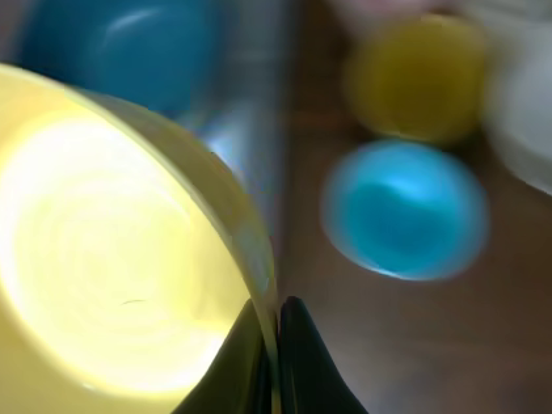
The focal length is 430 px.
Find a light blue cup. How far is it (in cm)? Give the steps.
Location: (407, 225)
Edge pixels: (385, 274), (427, 147)
Span in the image = √((427 - 385)² + (274 - 147)²) = 134 px
Physical span ≈ 7.6 cm
Distance from the camera = focal length · physical span / span in the image = 430 · 7.6 / 134 = 24.4 cm
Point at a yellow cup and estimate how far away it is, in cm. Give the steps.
Location: (414, 72)
Edge pixels: (403, 138), (425, 16)
Span in the image = √((425 - 403)² + (138 - 16)²) = 124 px
Physical span ≈ 7.6 cm
Distance from the camera = focal length · physical span / span in the image = 430 · 7.6 / 124 = 26.4 cm
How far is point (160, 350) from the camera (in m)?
0.133
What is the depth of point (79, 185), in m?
0.131
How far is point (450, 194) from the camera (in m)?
0.244
